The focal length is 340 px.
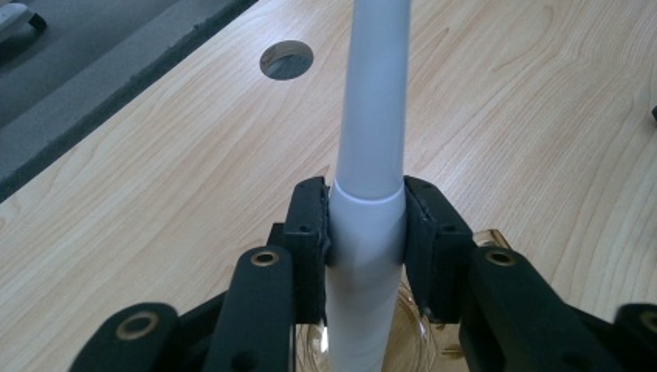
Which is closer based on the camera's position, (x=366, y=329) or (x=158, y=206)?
(x=366, y=329)

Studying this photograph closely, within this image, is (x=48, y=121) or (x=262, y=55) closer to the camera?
(x=262, y=55)

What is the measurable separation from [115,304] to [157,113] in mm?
158

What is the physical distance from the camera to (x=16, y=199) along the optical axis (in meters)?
0.265

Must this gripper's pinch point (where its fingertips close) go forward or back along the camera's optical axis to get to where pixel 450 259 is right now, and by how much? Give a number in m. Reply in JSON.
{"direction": "back", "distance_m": 0.037}

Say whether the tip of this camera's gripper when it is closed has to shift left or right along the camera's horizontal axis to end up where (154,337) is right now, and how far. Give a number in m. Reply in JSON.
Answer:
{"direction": "left", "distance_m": 0.038}

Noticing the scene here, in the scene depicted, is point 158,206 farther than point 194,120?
No

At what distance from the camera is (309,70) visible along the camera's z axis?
0.296m

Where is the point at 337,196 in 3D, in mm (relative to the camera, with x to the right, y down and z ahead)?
(2, 3, 91)

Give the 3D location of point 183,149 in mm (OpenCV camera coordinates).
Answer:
(-117, -30, 271)

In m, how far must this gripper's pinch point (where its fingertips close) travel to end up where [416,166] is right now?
0.142

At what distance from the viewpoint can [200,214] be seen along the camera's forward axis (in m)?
0.243

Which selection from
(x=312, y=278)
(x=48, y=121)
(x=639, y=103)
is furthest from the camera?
(x=48, y=121)

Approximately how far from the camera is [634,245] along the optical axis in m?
0.204

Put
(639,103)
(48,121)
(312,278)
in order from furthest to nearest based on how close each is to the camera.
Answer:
(48,121) > (639,103) > (312,278)

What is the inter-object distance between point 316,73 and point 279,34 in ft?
0.212

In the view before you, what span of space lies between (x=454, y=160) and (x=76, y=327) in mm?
277

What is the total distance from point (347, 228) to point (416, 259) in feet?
0.064

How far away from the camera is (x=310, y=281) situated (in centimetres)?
7.8

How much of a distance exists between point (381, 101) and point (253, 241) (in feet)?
0.567

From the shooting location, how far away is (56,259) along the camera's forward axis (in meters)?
0.238

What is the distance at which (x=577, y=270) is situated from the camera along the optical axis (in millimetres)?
200

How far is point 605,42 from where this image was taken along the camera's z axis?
0.278 meters

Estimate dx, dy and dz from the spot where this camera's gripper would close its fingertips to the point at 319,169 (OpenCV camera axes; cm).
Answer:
(-1.6, -2.0, 13.7)

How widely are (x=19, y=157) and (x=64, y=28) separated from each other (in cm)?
60.3

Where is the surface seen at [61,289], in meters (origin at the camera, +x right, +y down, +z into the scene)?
(-0.183, 0.070, 0.228)

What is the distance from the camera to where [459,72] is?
0.914ft
